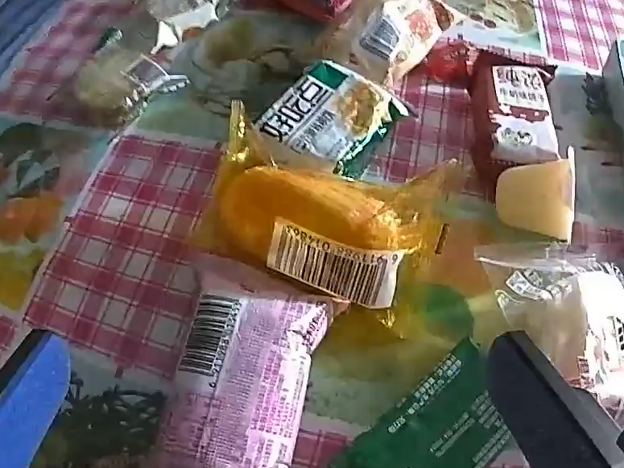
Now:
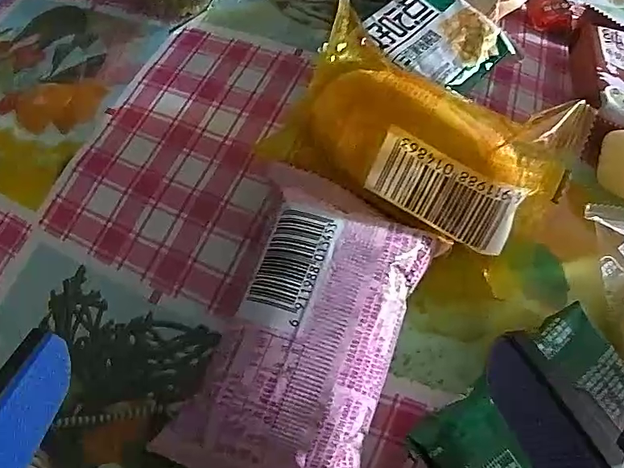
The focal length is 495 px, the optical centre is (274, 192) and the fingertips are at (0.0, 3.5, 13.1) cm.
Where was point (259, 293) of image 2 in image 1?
[186, 364]
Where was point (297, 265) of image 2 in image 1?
[212, 339]
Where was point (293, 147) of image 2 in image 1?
[211, 237]
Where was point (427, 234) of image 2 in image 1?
[322, 298]
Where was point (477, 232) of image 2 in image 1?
[362, 292]
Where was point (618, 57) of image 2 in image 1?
[513, 94]
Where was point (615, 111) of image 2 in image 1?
[507, 151]
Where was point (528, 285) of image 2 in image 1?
[432, 324]
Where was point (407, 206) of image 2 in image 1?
[302, 278]
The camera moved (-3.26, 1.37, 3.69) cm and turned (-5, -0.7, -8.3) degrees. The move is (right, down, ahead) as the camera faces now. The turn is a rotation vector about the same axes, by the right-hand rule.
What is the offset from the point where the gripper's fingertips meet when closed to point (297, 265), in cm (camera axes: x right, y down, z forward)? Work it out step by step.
Same point in image 1: (212, 339)
Lens distortion: small
Corrected for the turn = (212, 339) rotated by (5, 0.7, 8.3) degrees = (202, 283)
Parallax in x = 202 - 297 = -95 px
Pixels from centre = 202 - 274 = -72 px
Depth = (focal length * move right - pixels from centre * move ahead) / parallax = (495 * (-3.26) - (-72) * 3.69) / (-95) = (-1613.7 - (-265.68)) / (-95) = -1348.02 / (-95) = 14.2 cm
Right of the camera = (x - centre x) * depth / focal length = (297 - 274) * 14.2 / 495 = 0.7 cm
Down from the camera = (y - centre y) * depth / focal length = (265 - 192) * 14.2 / 495 = 2.1 cm
Offset = (right, down, depth) - fingertips = (0.7, 2.1, 14.2) - (0.0, 3.5, 13.1) = (0.7, -1.4, 1.1) cm
Between the fingers? maybe
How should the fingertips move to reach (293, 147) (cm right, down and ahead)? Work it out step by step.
Same point in image 1: (211, 237)
Lens distortion: small
Corrected for the turn = (211, 237) rotated by (5, 0.7, 8.3) degrees = (215, 185)
Parallax in x = 215 - 293 = -78 px
Pixels from centre = 215 - 274 = -59 px
Depth = (focal length * move right - pixels from centre * move ahead) / parallax = (495 * (-3.26) - (-59) * 3.69) / (-78) = (-1613.7 - (-217.71)) / (-78) = -1395.99 / (-78) = 17.9 cm
Right of the camera = (x - centre x) * depth / focal length = (293 - 274) * 17.9 / 495 = 0.7 cm
Down from the camera = (y - centre y) * depth / focal length = (147 - 192) * 17.9 / 495 = -1.6 cm
Offset = (right, down, depth) - fingertips = (0.7, -1.6, 17.9) - (0.0, 3.5, 13.1) = (0.7, -5.1, 4.8) cm
Between the fingers? no
